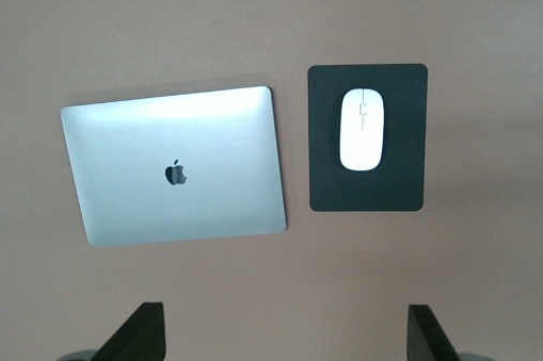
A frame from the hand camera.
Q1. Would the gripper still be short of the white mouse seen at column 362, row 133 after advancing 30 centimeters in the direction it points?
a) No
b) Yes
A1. b)

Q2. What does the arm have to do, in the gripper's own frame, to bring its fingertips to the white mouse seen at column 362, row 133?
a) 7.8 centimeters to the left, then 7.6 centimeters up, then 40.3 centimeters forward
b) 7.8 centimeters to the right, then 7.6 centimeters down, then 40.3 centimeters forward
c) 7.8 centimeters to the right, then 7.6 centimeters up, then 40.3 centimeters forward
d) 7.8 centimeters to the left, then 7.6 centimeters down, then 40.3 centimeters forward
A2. c)

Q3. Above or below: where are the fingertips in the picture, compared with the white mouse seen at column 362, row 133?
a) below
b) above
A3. a)

